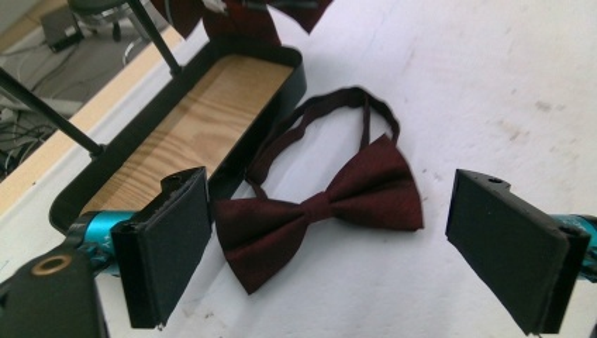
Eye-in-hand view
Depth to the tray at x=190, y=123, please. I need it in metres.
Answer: Around 0.253 m
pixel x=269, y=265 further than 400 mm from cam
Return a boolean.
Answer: False
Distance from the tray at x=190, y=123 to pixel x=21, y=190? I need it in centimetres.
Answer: Around 19.0 cm
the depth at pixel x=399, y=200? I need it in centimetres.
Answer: Around 17.8 cm
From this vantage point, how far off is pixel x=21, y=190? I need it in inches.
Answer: Around 11.5 in
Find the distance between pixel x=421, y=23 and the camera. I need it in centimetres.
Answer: Around 27.9 cm
